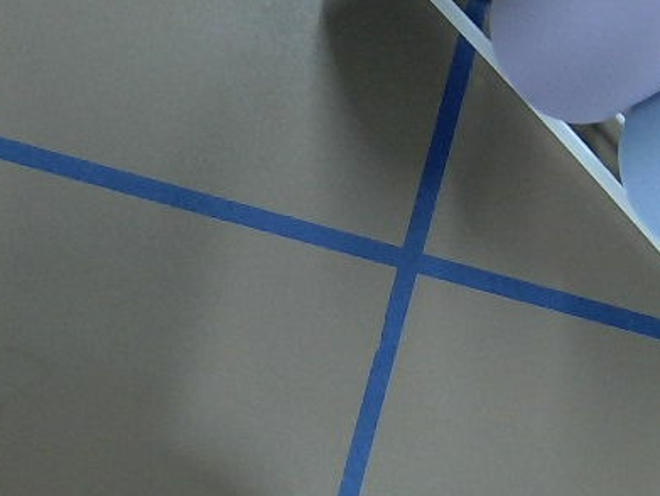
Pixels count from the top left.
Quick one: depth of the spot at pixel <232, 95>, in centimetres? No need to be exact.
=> 38 centimetres
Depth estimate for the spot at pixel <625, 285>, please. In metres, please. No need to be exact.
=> 0.39 metres
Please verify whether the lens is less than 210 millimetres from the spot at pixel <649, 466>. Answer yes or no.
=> No
